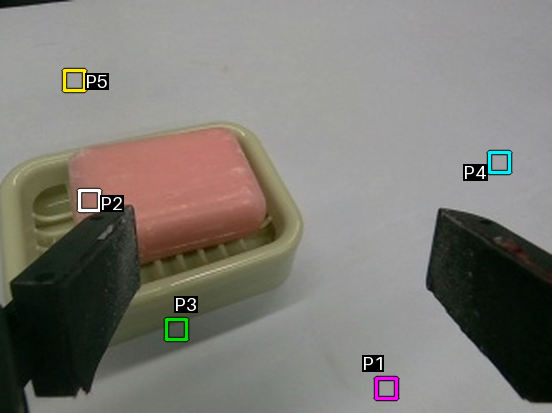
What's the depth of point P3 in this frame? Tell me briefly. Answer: About 0.163 m.
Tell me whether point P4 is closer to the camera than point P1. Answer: No.
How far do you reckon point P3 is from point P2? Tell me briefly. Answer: About 0.068 m, straight-line.
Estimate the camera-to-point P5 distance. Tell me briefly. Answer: That's 0.239 m.
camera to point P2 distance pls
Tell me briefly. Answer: Estimated at 0.139 m.
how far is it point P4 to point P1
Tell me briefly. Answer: Roughly 0.182 m.
